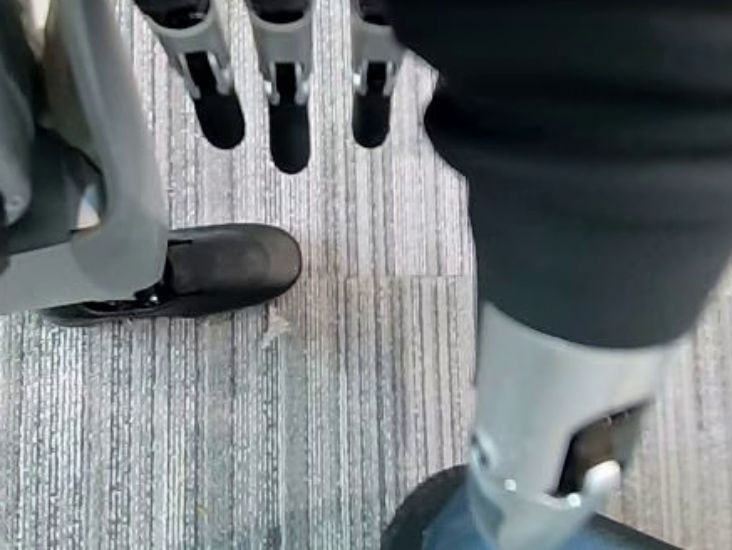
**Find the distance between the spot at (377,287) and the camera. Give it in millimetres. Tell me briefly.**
The depth at the spot at (377,287) is 434 mm.

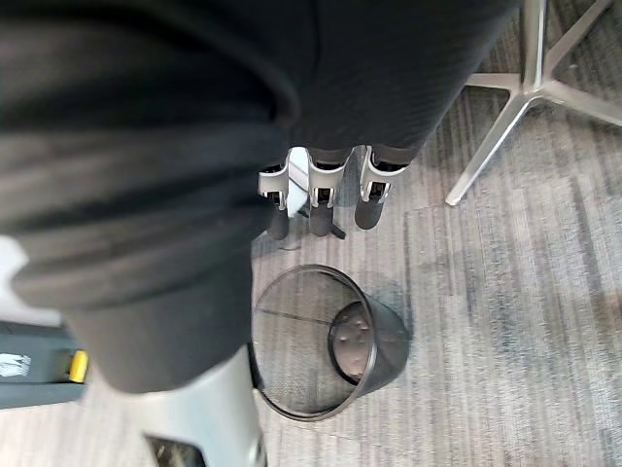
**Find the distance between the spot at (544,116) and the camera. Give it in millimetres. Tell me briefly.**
The depth at the spot at (544,116) is 512 mm.

